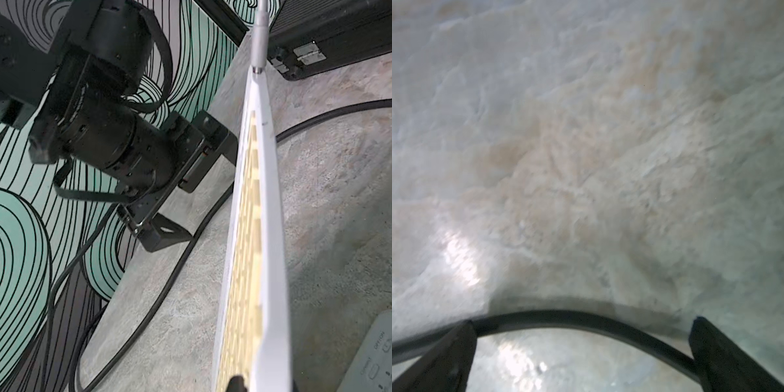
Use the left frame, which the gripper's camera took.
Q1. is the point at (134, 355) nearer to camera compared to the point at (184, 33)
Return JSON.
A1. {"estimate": true}

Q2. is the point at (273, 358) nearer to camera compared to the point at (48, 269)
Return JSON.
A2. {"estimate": true}

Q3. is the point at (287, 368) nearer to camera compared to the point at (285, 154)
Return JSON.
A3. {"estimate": true}

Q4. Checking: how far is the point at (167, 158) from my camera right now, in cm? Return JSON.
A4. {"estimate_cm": 35.0}

